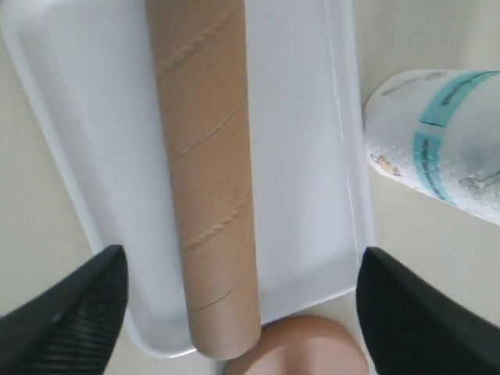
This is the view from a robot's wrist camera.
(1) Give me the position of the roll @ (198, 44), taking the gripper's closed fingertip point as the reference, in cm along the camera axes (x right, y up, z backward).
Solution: (-2.3, 9.2, -6.3)
